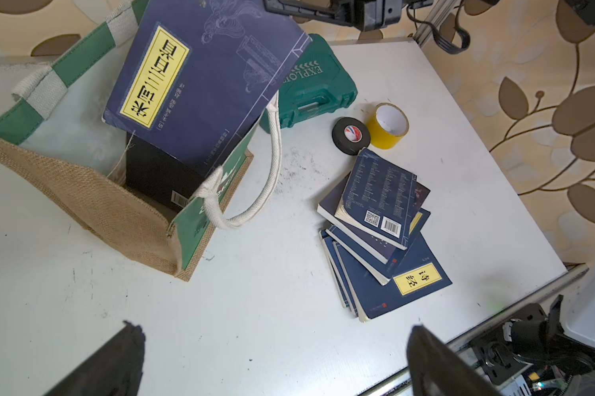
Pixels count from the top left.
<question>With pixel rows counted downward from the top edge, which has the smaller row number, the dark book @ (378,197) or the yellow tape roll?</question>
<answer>The yellow tape roll.</answer>
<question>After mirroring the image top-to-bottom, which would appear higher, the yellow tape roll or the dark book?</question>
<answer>The dark book.</answer>
